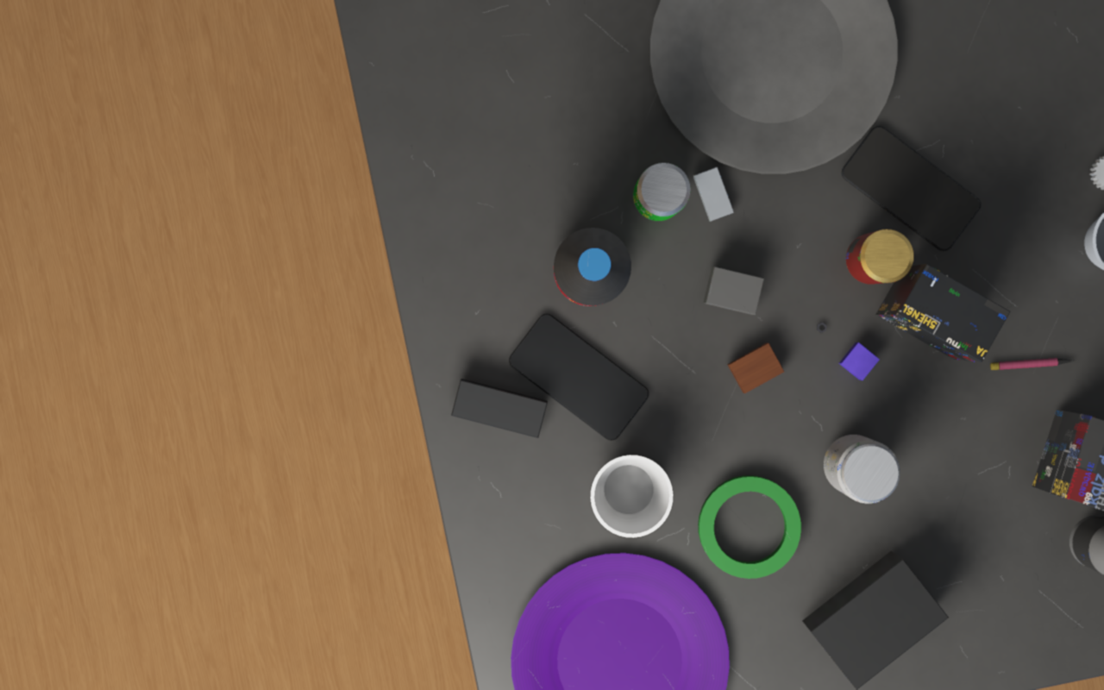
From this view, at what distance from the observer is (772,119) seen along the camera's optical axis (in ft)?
8.712

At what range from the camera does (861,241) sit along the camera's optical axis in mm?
2563

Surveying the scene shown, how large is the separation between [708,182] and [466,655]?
43.02 inches

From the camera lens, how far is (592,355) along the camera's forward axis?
2.654m

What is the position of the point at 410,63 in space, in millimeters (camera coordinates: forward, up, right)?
(2659, 295, -149)

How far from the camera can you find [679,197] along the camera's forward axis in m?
2.526

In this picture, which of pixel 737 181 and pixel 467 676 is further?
pixel 467 676

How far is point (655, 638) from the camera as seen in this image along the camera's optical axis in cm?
266.2

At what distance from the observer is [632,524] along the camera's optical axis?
8.549ft

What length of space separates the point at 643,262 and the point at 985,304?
37.4 cm

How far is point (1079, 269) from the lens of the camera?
104.77 inches

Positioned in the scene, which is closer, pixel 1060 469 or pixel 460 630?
pixel 1060 469

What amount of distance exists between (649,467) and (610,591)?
153 millimetres

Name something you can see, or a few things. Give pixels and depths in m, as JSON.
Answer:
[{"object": "block", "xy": [858, 360], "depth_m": 2.635}, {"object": "can", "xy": [661, 191], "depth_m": 2.526}]

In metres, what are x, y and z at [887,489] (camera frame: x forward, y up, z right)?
(2.512, -0.143, 0.332)

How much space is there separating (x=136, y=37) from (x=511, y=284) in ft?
3.463

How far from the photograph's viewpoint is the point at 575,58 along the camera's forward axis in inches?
104.67
